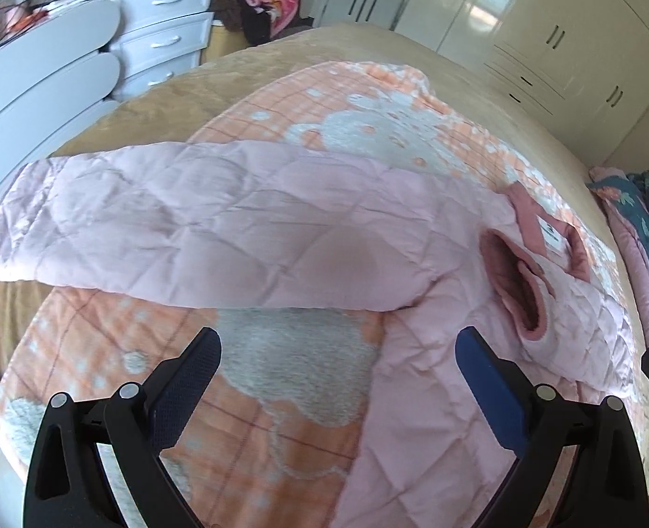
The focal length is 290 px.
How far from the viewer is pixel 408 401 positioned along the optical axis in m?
0.17

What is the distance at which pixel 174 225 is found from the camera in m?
0.18

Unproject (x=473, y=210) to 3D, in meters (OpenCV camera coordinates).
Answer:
(0.187, -0.066, 0.324)

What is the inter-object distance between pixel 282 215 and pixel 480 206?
0.27 m

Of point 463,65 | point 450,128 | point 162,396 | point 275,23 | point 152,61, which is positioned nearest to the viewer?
point 162,396

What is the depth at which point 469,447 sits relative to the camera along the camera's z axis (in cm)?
16.5

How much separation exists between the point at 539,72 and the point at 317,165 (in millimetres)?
2609

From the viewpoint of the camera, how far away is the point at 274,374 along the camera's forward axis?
18.8 cm

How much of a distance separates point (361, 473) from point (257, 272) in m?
0.14

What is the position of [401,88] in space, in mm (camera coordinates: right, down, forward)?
(162, -373, 518)

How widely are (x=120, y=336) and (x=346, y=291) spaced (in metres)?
0.16

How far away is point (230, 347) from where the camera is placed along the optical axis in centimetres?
18.8

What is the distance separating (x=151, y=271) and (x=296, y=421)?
0.449 feet

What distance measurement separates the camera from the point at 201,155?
0.23 m

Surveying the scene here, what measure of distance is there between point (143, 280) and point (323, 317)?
0.14 metres

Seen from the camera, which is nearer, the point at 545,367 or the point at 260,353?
the point at 260,353

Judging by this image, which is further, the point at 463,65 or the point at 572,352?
the point at 463,65

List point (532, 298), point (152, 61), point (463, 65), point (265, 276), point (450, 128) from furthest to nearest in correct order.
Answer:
point (463, 65), point (152, 61), point (450, 128), point (532, 298), point (265, 276)

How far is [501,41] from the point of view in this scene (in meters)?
1.46

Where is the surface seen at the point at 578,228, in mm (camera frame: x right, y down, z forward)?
(626, -81, 505)

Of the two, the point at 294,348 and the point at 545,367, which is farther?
the point at 545,367

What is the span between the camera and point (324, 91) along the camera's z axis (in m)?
0.42

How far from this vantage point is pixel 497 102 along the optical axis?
0.95 metres
